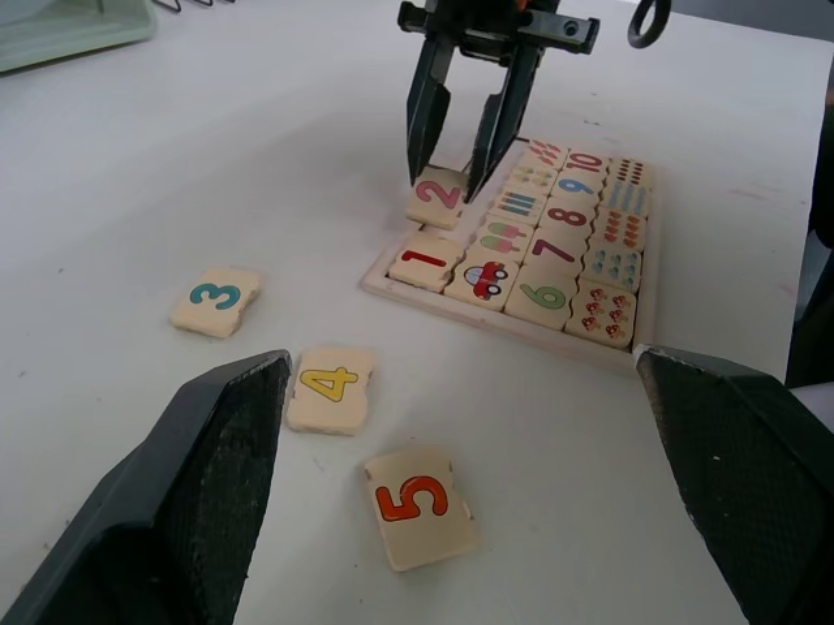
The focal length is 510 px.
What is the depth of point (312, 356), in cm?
19.8
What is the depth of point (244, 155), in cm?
32.0
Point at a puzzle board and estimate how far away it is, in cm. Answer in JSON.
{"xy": [378, 283], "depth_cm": 23.9}
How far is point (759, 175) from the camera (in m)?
0.35
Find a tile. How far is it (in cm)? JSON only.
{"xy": [426, 524], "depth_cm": 15.2}
